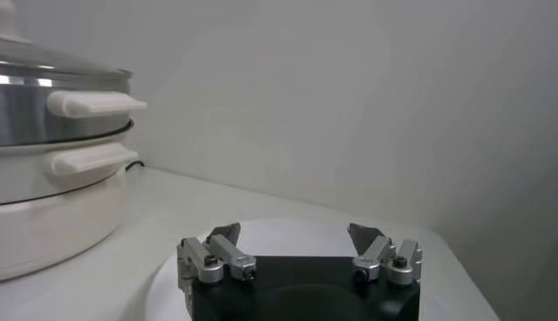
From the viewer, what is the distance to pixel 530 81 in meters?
0.47

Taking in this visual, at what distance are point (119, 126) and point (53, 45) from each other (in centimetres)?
49.2

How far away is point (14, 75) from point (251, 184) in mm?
438

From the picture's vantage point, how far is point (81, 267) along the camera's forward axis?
33.2 cm

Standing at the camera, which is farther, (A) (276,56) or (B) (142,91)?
(B) (142,91)

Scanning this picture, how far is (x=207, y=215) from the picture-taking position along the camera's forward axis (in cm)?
49.8

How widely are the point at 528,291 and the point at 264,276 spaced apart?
687 mm

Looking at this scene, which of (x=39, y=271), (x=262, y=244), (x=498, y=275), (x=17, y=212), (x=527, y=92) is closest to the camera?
(x=17, y=212)

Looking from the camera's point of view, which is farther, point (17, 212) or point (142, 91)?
point (142, 91)

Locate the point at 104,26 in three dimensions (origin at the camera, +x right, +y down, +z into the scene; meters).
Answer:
(-0.393, -0.298, 0.624)

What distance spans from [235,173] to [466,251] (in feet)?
1.65

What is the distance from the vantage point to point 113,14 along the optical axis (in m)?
0.61

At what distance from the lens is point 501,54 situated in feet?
1.56

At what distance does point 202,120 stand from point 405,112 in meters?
0.41

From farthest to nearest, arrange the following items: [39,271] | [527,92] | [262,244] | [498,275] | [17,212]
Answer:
[498,275], [527,92], [262,244], [39,271], [17,212]

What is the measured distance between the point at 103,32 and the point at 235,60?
0.32m

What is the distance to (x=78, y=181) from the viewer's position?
320 mm

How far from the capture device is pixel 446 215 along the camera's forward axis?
560 mm

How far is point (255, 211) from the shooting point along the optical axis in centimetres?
53.5

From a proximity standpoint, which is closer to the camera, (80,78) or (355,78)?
(80,78)

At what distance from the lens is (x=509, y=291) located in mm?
576

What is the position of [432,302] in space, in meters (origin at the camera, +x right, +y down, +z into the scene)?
(0.177, 0.166, 0.335)

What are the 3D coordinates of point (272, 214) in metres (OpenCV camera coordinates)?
(-0.018, 0.098, 0.537)
